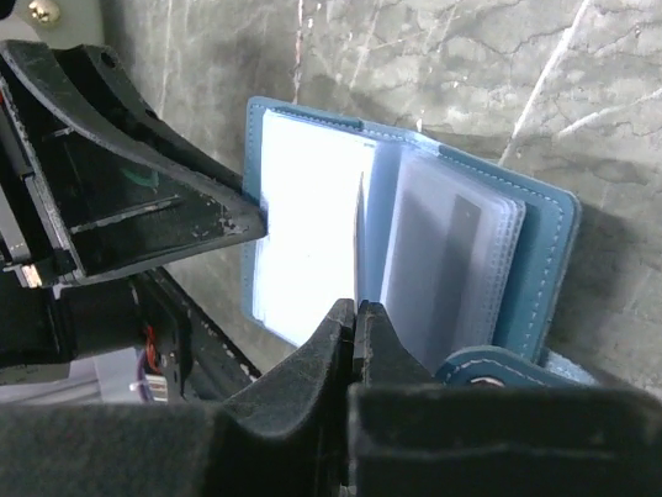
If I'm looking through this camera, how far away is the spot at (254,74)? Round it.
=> 28 cm
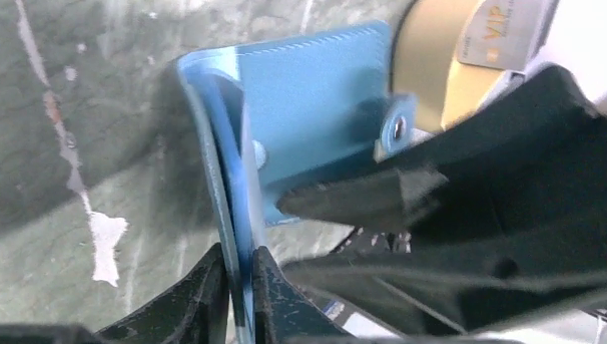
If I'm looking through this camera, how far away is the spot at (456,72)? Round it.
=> 40 cm
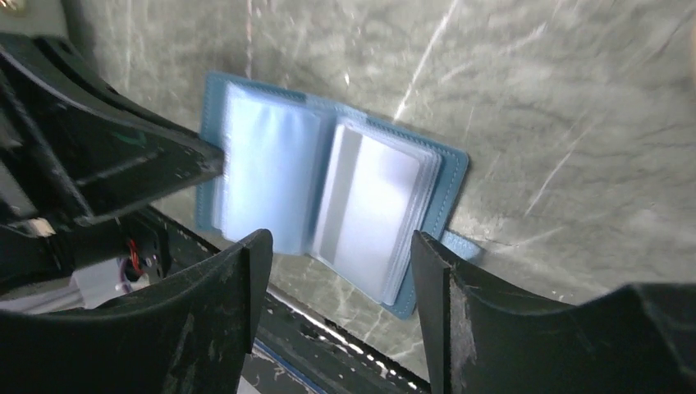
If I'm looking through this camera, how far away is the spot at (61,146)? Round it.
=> 18 cm
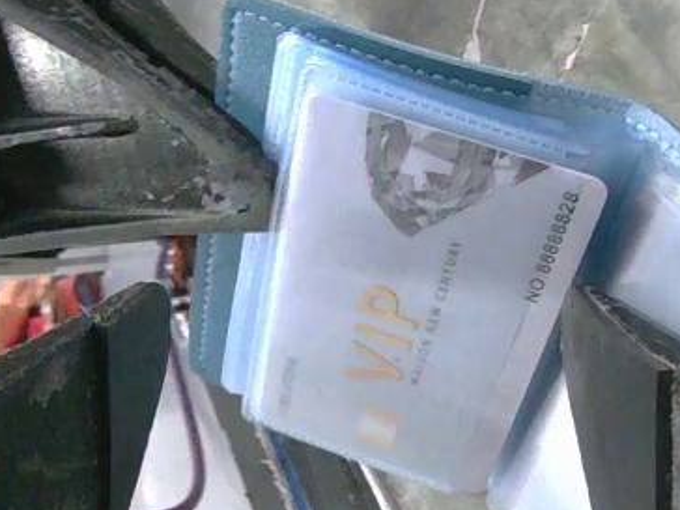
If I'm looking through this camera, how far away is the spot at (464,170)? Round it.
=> 14 cm
